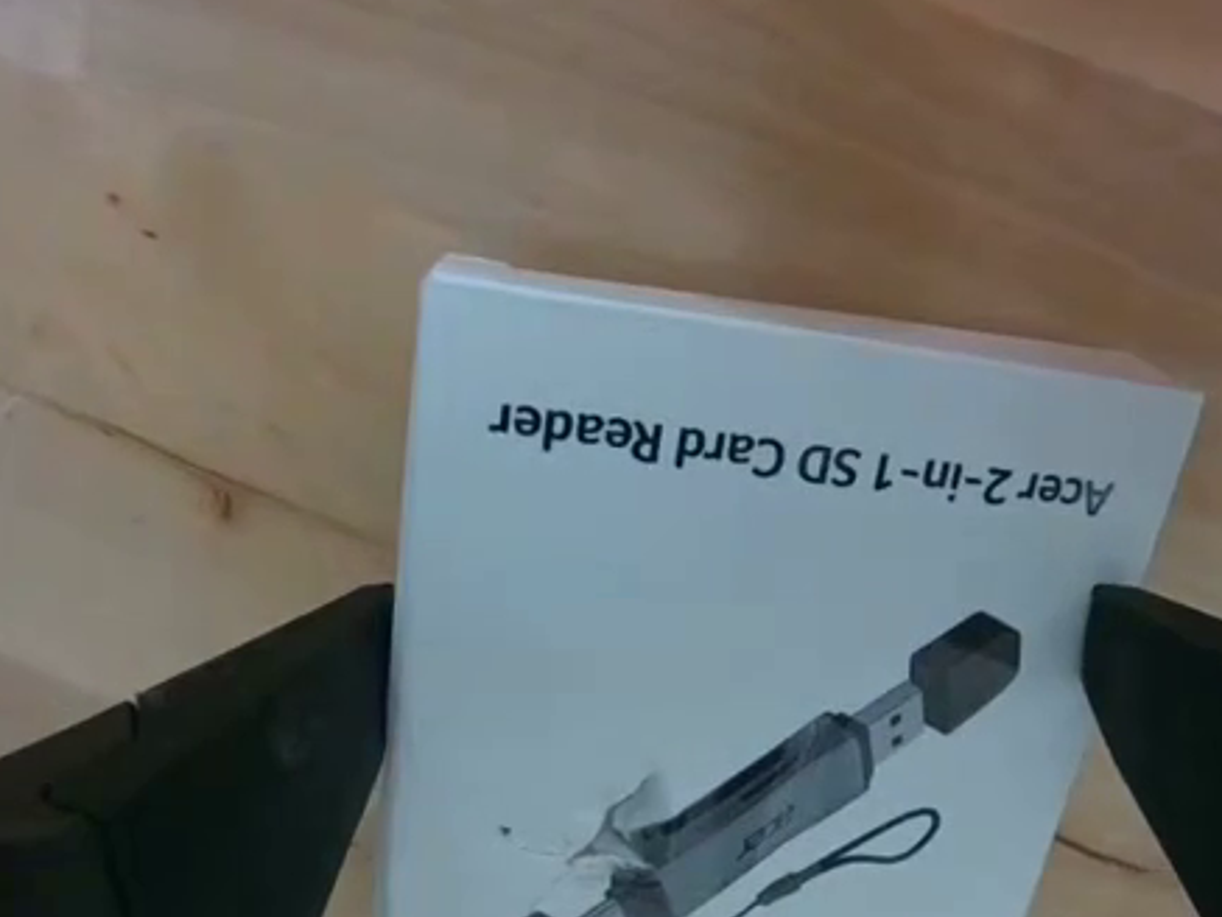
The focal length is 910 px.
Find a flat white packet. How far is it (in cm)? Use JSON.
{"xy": [767, 622], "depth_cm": 10.6}
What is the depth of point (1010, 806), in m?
0.12
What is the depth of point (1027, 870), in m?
0.12
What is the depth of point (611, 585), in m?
0.10
